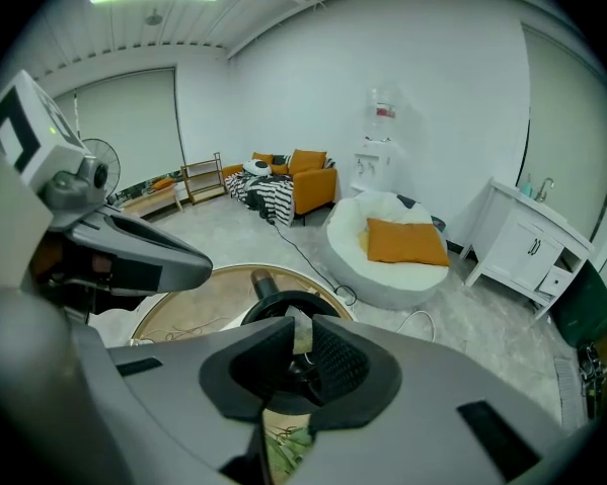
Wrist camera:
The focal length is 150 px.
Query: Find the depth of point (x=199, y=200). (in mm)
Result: 2430
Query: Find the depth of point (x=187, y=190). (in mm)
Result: 2280
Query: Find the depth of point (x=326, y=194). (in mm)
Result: 1740
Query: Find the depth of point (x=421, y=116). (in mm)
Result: 899
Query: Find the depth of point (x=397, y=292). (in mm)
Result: 742
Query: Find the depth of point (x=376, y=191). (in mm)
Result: 1145
